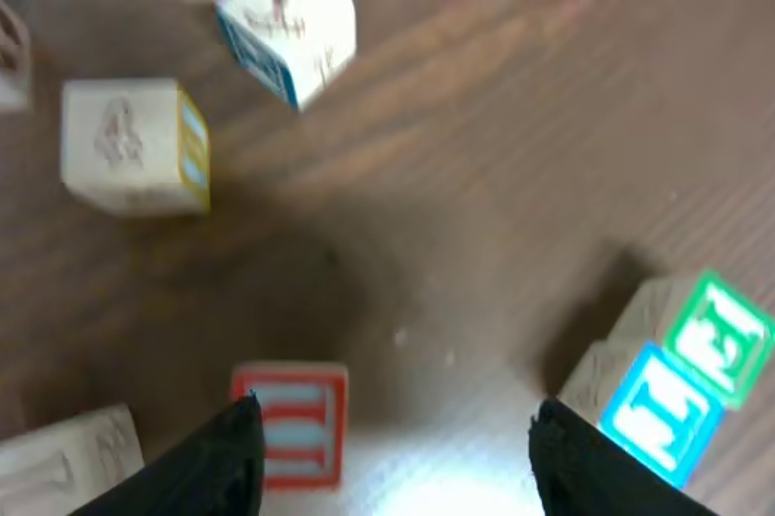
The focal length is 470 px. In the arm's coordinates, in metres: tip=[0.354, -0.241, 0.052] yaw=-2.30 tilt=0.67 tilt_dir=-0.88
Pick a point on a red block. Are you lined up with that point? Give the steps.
Red block: at (292, 427)
Where the gripper would land if lowered straight down: (373, 397)
Error right in the picture ≈ -0.024 m
Error up in the picture ≈ -0.005 m
Picture right, in the arm's axes = (cos(yaw), sin(yaw)) = (cos(-2.30), sin(-2.30)) = (-0.666, -0.746)
Picture up, in the arm's axes = (-sin(yaw), cos(yaw)) = (0.746, -0.666)
Move = error right × picture right + error up × picture up = -0.024 × (-0.666, -0.746) + (-0.005) × (0.746, -0.666) = (0.012, 0.021) m
Target = tip + move = (0.354, -0.241) + (0.012, 0.021) = (0.366, -0.220) m
Length of the move = √(0.012² + 0.021²) = 0.024 m
Lined up (within 0.02 m)? 0.024 ≥ 0.02, so no
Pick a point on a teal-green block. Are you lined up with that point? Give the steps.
Teal-green block: at (719, 332)
Where the gripper would land if lowered straight down: (373, 397)
Error right in the picture ≈ 0.099 m
Error up in the picture ≈ 0.021 m
Picture right, in the arm's axes = (cos(yaw), sin(yaw)) = (cos(-2.30), sin(-2.30)) = (-0.666, -0.746)
Picture up, in the arm's axes = (-sin(yaw), cos(yaw)) = (0.746, -0.666)
Move = error right × picture right + error up × picture up = 0.099 × (-0.666, -0.746) + 0.021 × (0.746, -0.666) = (-0.050, -0.088) m
Target = tip + move = (0.354, -0.241) + (-0.050, -0.088) = (0.304, -0.329) m
Length of the move = √((-0.050)² + (-0.088)²) = 0.101 m
Lined up (within 0.02 m)? 0.101 ≥ 0.02, so no
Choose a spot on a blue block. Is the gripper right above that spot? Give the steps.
Blue block: at (660, 420)
Where the gripper would land if lowered straight down: (373, 397)
Error right in the picture ≈ 0.078 m
Error up in the picture ≈ -0.004 m
Picture right, in the arm's axes = (cos(yaw), sin(yaw)) = (cos(-2.30), sin(-2.30)) = (-0.666, -0.746)
Picture up, in the arm's axes = (-sin(yaw), cos(yaw)) = (0.746, -0.666)
Move = error right × picture right + error up × picture up = 0.078 × (-0.666, -0.746) + (-0.004) × (0.746, -0.666) = (-0.055, -0.056) m
Target = tip + move = (0.354, -0.241) + (-0.055, -0.056) = (0.299, -0.297) m
Length of the move = √((-0.055)² + (-0.056)²) = 0.078 m
Lined up (within 0.02 m)? 0.078 ≥ 0.02, so no
